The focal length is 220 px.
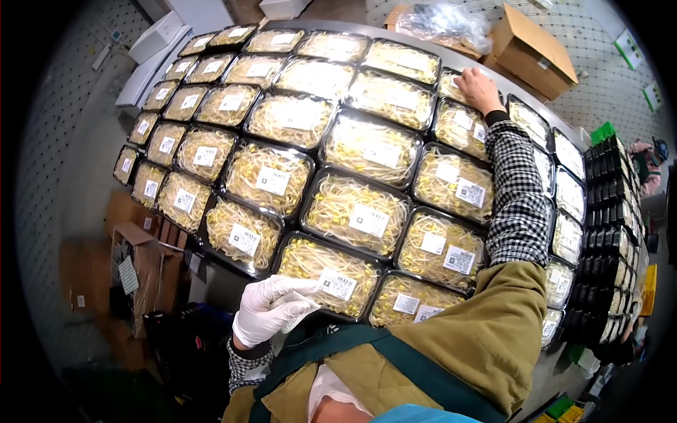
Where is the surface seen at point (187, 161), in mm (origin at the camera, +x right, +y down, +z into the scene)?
(-373, -123, 387)

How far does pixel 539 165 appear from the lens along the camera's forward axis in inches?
14.59

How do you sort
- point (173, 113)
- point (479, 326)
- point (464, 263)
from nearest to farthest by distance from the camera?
point (479, 326), point (464, 263), point (173, 113)

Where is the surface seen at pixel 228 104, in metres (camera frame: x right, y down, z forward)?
(-0.277, -0.251, 0.396)

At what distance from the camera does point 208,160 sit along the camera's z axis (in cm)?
37.9

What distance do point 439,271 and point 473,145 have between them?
257mm

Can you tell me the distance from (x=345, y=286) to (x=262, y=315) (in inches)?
6.47

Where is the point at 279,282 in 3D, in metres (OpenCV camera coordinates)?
(-0.080, 0.077, 0.230)

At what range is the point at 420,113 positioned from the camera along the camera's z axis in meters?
0.392

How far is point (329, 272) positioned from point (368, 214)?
0.118m

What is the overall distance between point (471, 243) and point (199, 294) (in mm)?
1944

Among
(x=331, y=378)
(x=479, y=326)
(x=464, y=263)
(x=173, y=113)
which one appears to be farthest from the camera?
(x=173, y=113)

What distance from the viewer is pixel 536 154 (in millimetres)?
373

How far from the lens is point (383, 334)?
274mm

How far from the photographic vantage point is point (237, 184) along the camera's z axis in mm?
384

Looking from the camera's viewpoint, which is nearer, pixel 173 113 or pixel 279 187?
pixel 279 187

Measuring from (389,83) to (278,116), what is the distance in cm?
24.1

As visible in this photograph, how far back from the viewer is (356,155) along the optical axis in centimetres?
38.8

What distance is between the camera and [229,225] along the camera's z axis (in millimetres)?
366

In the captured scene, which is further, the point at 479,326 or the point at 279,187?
the point at 279,187

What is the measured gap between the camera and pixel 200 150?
384 millimetres

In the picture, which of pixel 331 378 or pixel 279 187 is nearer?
pixel 331 378

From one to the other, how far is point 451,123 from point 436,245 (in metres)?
0.246
